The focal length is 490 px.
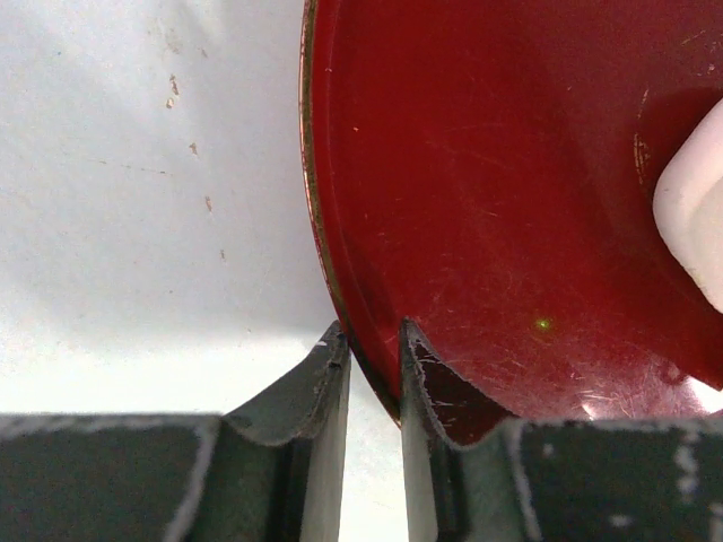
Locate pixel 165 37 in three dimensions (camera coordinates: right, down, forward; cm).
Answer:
(-5.0, -5.9, 12.5)

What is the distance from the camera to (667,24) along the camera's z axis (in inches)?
6.14

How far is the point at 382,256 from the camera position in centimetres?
14.7

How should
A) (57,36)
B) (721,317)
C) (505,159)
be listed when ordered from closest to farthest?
(57,36) < (505,159) < (721,317)

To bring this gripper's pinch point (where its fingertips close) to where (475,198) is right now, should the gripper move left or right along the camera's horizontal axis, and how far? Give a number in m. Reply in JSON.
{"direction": "right", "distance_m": 0.032}

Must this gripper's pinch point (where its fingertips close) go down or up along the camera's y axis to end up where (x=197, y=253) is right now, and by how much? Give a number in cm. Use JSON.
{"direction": "up", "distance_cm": 2.4}

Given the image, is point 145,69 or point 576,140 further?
point 576,140

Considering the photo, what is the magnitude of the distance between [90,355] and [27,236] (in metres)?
0.036

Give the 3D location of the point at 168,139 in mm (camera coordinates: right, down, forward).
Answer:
(-51, -35, 131)

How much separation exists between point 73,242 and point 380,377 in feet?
0.300

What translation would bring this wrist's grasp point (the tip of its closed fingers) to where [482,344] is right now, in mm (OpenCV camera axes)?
(37, 6, 15)

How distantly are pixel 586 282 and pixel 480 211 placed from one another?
2.01 inches

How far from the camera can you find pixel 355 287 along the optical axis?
0.145m

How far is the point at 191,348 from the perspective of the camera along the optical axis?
0.476ft

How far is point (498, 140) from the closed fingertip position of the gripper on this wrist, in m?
0.071

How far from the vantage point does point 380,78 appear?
5.36 inches

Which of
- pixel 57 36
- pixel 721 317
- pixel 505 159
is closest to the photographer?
pixel 57 36

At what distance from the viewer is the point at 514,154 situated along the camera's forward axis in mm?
153

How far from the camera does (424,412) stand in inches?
3.09

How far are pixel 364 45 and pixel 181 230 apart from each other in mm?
72

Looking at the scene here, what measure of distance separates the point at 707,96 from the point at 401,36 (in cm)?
11.5

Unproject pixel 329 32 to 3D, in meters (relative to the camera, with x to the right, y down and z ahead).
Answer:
(-0.008, -0.063, 0.129)

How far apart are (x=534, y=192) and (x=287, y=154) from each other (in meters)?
0.080

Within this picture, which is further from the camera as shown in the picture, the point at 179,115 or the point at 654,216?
the point at 654,216

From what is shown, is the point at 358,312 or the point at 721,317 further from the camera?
the point at 721,317

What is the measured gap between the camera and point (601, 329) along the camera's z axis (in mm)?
176

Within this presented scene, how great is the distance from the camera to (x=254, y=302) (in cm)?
14.6
